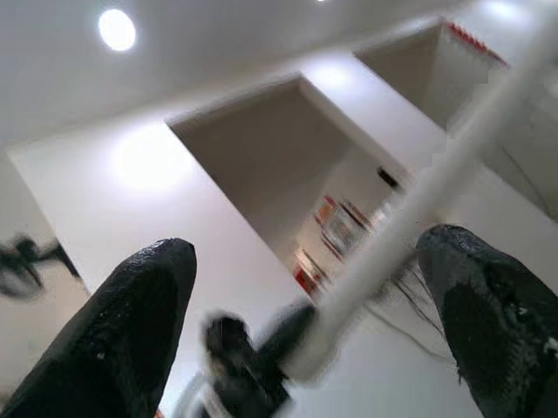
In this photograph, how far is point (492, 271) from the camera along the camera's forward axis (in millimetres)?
69

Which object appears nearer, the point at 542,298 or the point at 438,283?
the point at 542,298

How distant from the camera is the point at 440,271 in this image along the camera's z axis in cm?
8.6

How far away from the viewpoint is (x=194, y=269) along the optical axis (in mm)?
100

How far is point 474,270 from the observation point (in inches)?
2.85

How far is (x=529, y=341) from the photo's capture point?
0.060m

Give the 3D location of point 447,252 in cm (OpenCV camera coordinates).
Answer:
(3.9, 1.1, 8.3)

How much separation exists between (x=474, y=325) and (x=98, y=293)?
7.5 centimetres

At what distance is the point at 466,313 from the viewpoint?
0.075m

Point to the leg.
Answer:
(418,210)

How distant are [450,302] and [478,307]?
0.011m

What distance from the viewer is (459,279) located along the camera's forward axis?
0.255ft

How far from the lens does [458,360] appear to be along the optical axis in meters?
0.084

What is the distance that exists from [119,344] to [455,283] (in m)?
0.069

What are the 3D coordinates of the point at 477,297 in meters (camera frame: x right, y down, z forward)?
(0.039, 0.018, 0.071)

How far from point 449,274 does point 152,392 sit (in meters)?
0.070
